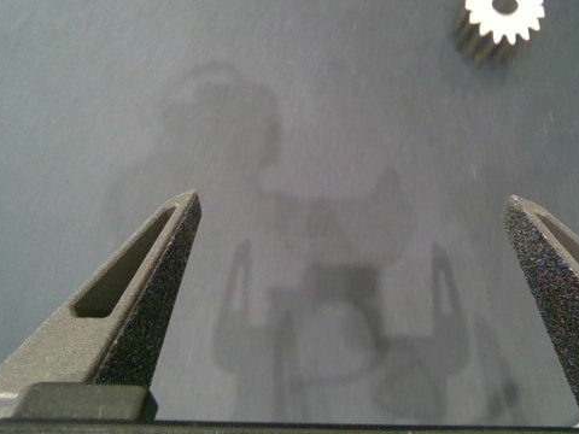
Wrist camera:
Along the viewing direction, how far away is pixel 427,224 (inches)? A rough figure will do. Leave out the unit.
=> 8
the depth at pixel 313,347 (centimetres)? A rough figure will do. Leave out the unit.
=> 21
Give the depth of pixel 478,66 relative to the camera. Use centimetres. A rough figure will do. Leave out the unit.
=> 22
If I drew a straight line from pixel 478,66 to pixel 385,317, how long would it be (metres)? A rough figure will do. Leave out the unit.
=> 0.16
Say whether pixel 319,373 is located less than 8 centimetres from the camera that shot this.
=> No.
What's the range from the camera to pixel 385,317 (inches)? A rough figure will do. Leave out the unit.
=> 8
